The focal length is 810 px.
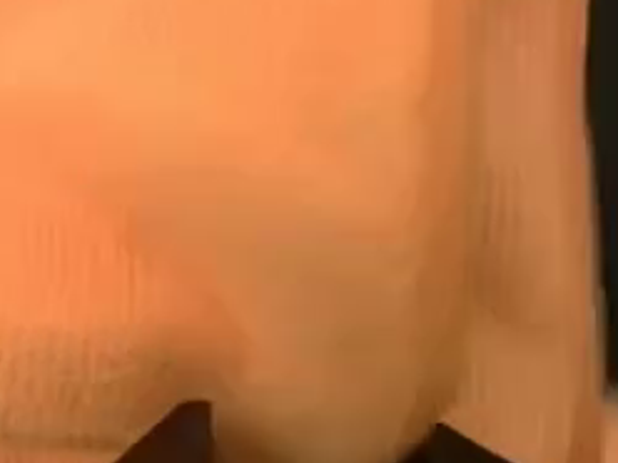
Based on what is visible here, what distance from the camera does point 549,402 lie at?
120 millimetres

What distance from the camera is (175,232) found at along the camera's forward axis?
10.7cm

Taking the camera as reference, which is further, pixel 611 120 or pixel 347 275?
pixel 611 120

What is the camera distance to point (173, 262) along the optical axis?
10.7 centimetres

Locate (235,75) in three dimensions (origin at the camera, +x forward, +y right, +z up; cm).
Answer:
(10.7, -1.0, 2.0)

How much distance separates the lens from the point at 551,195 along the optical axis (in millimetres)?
117

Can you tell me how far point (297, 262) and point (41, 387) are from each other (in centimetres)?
3.8

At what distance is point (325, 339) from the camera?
0.107 metres

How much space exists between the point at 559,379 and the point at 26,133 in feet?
0.274

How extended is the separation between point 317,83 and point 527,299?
0.043m

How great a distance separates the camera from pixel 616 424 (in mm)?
135

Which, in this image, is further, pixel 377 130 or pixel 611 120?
pixel 611 120

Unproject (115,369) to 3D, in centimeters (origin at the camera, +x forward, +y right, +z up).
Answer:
(10.5, -2.6, -1.9)

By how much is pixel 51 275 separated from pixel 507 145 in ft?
0.211

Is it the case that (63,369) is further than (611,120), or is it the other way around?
(611,120)

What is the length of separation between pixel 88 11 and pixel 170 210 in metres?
0.028

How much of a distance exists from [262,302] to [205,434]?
21 millimetres

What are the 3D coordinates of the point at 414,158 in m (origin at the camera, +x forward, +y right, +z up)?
(0.108, 0.013, 0.009)

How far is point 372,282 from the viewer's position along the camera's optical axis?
10.7cm

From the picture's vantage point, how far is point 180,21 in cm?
10.6

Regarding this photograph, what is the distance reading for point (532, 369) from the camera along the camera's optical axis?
4.68 inches
